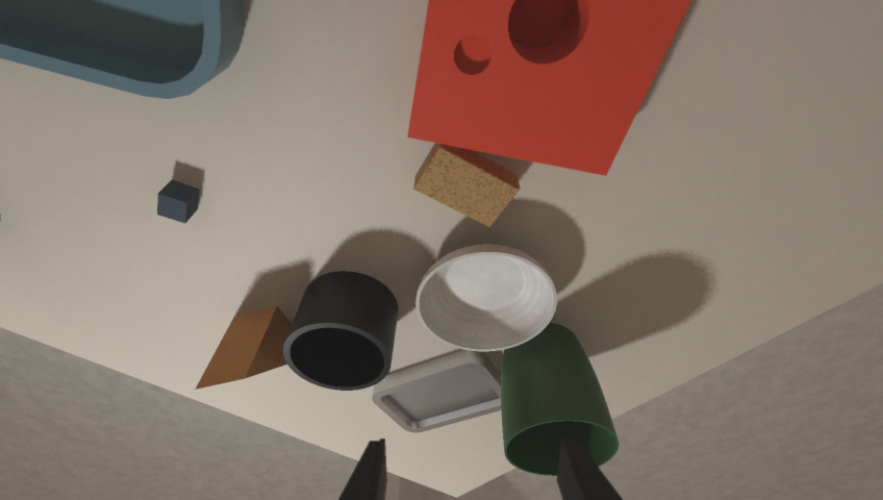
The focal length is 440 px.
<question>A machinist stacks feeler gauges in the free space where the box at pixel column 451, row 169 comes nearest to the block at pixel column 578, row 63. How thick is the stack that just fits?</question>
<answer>~0.008 meters</answer>
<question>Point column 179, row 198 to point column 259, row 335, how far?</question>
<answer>~0.120 meters</answer>
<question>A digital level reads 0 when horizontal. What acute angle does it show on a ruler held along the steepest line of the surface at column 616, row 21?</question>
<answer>~0 deg</answer>
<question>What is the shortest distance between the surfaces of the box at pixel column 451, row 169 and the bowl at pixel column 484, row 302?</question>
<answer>~0.014 meters</answer>
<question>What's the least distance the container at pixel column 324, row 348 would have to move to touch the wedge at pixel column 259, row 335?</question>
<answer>~0.019 meters</answer>
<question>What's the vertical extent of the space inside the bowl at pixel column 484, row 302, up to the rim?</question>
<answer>~0.025 meters</answer>
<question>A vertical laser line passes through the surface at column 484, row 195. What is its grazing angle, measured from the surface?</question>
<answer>~90 deg</answer>
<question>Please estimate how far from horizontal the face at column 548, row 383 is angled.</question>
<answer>~88 deg</answer>
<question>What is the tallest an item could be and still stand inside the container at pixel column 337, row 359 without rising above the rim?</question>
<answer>~0.047 meters</answer>
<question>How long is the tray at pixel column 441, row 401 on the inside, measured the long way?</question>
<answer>~0.104 meters</answer>
